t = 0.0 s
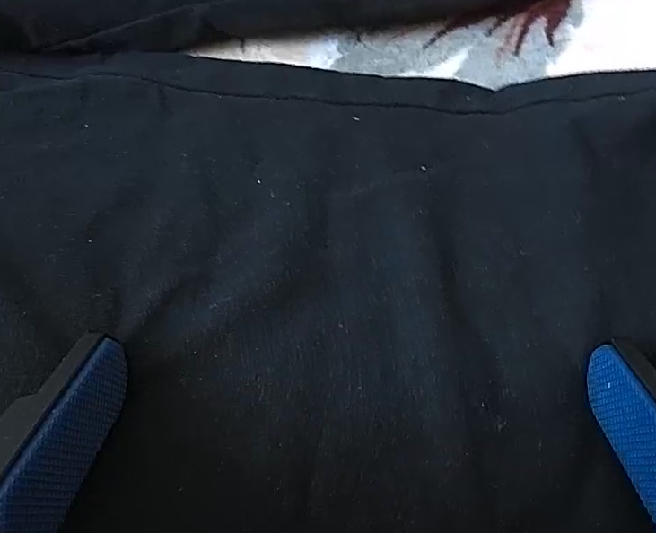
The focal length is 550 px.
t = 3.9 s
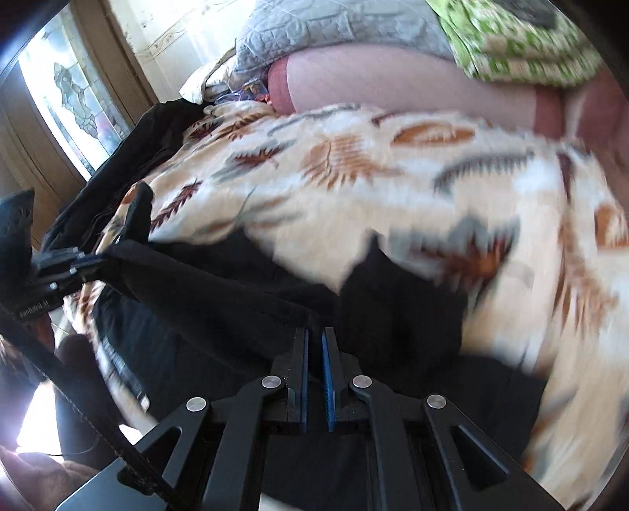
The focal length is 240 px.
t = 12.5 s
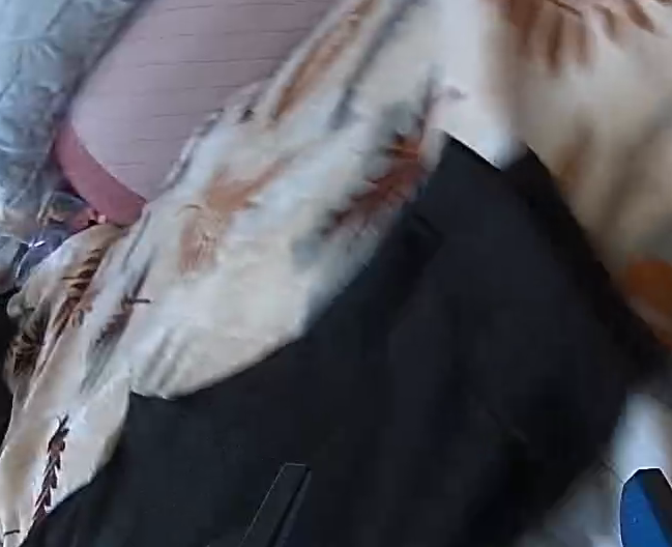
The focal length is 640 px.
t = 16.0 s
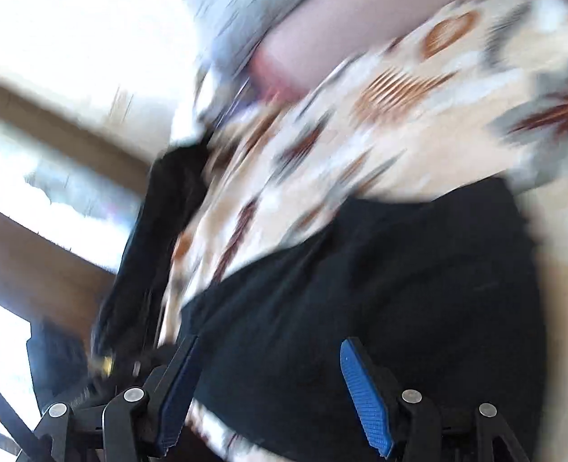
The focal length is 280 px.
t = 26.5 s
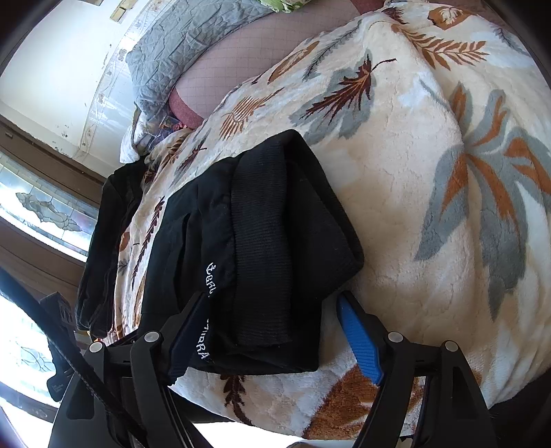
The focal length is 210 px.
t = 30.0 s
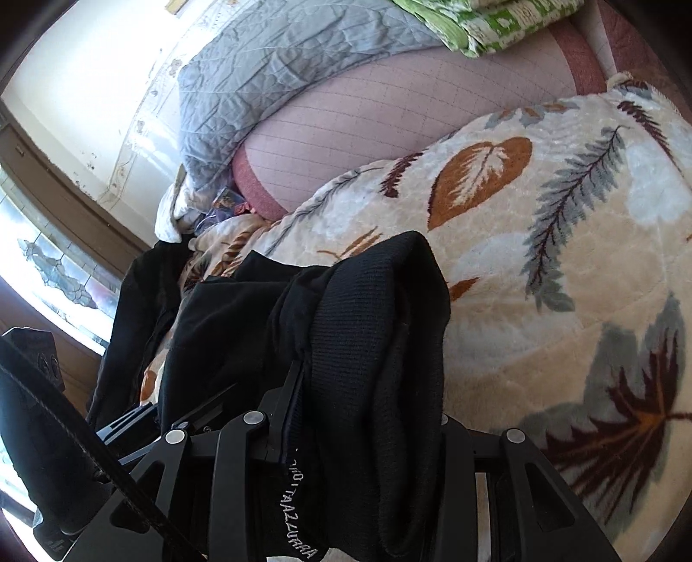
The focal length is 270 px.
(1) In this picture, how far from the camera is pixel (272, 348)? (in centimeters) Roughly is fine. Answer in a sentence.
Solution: Along the camera's viewing axis, pixel (272, 348) is 13 centimeters out.
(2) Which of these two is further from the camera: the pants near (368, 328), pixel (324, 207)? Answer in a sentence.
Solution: Of the pants near (368, 328) and pixel (324, 207), the more distant from the viewpoint is pixel (324, 207).
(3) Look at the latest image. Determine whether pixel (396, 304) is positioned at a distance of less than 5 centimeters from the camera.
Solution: No.
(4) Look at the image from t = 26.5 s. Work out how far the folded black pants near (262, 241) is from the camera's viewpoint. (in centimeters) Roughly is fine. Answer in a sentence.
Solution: From the look of it, the folded black pants near (262, 241) are 12 centimeters from the camera.
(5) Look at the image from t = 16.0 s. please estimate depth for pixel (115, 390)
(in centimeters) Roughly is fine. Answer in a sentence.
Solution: Pixel (115, 390) has a depth from the camera of 14 centimeters.
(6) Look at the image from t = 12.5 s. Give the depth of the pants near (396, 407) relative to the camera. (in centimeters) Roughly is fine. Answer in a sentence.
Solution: The pants near (396, 407) appear at a camera distance of 22 centimeters.
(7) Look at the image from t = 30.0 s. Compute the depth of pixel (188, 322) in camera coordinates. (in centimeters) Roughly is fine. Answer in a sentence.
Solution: The camera sees pixel (188, 322) at a depth of 15 centimeters.
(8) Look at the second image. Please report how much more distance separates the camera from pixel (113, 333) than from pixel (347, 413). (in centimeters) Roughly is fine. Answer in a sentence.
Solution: From the viewpoint, pixel (113, 333) is farther than pixel (347, 413) by approximately 17 centimeters.
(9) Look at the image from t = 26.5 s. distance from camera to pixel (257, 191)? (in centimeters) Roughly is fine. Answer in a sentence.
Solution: From the look of it, pixel (257, 191) is 13 centimeters from the camera.
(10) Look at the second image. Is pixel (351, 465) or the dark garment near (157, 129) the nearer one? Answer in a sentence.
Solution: Looking at pixel (351, 465) and the dark garment near (157, 129), what sits nearer the lens is pixel (351, 465).
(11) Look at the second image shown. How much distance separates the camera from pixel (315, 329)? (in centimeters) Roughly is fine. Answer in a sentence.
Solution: Pixel (315, 329) sits 12 centimeters from the camera.
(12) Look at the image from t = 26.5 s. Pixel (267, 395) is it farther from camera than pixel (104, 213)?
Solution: No.
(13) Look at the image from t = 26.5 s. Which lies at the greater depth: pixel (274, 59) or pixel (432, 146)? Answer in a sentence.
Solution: As for pixel (274, 59) and pixel (432, 146), the farther away is pixel (274, 59).
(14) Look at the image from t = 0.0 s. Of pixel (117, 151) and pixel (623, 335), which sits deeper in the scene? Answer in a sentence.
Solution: Between pixel (623, 335) and pixel (117, 151), the one that lies farther from the camera is pixel (117, 151).
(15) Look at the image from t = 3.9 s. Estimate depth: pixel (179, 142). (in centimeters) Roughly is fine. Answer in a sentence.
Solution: The camera depth at pixel (179, 142) is 61 centimeters.
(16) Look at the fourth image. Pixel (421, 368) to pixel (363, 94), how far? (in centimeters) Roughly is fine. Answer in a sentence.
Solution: A string stretched from pixel (421, 368) to pixel (363, 94) would measure 38 centimeters.
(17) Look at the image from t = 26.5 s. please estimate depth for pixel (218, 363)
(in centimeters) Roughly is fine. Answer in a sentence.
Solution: Measured from the camera, pixel (218, 363) is 12 centimeters away.
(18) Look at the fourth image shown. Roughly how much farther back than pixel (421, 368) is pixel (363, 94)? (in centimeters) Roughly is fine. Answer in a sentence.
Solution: The front-to-back separation from pixel (421, 368) back to pixel (363, 94) is 24 centimeters.
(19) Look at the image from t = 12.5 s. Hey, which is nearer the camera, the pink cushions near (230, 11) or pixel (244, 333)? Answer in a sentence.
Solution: Of the pink cushions near (230, 11) and pixel (244, 333), the one in front from the camera's view is pixel (244, 333).
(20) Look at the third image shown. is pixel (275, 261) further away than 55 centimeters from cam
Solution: No.
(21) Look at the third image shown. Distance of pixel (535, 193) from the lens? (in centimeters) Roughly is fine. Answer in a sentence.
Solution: The depth of pixel (535, 193) is 20 centimeters.
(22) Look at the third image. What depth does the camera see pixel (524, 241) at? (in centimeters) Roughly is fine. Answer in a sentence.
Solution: Relative to the camera, pixel (524, 241) sits at a depth of 19 centimeters.
